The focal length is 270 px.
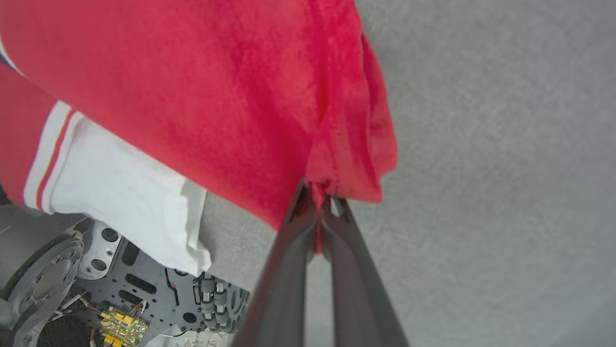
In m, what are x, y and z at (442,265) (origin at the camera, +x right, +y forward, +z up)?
(0.087, 0.172, -0.060)

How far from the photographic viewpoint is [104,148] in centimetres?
16.3

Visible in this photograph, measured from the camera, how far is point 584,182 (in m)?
0.141

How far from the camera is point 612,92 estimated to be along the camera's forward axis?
0.402 feet

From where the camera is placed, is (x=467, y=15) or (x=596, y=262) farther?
(x=596, y=262)

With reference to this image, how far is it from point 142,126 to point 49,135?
0.082 meters

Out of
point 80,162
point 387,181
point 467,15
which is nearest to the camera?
point 467,15

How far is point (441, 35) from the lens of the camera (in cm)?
11.8

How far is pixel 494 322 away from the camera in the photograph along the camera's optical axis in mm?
193

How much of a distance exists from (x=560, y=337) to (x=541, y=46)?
8.76 inches

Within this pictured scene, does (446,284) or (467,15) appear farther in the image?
(446,284)

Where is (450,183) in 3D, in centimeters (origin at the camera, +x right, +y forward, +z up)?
(7.9, 14.7, -0.6)

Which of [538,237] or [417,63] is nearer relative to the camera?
[417,63]

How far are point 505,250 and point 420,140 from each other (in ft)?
0.314

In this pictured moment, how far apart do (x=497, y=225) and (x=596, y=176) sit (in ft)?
0.192

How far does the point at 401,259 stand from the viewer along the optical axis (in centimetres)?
17.3

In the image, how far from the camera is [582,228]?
0.154m

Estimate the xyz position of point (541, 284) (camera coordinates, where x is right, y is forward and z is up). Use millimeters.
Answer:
(158, 175, -75)

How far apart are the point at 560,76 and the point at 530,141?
33mm

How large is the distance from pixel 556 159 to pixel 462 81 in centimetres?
7.1

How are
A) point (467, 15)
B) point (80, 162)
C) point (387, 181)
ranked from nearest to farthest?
1. point (467, 15)
2. point (387, 181)
3. point (80, 162)

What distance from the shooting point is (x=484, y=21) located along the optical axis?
0.114m

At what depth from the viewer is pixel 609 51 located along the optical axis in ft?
0.380
